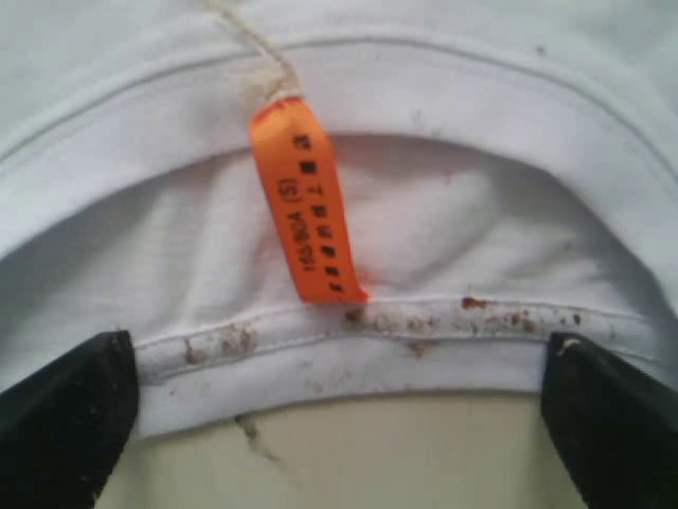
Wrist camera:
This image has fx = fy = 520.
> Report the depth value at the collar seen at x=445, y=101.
around 10.8 cm
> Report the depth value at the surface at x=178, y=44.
around 10.7 cm
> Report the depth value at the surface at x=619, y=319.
around 12.2 cm
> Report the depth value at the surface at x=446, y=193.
around 11.5 cm
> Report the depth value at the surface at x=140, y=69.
around 10.8 cm
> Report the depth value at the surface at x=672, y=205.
around 11.6 cm
